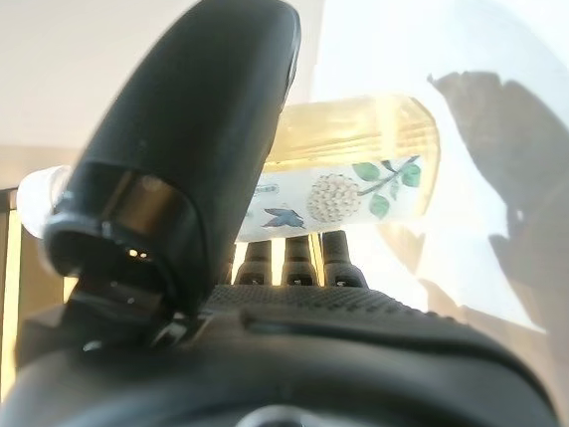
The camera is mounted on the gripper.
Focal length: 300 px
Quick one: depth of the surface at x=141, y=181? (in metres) 0.049 m
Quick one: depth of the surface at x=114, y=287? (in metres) 0.056 m
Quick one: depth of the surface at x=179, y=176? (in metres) 0.052 m
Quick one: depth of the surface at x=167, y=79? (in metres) 0.057 m
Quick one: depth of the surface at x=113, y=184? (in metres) 0.048 m
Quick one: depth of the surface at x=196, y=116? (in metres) 0.056 m
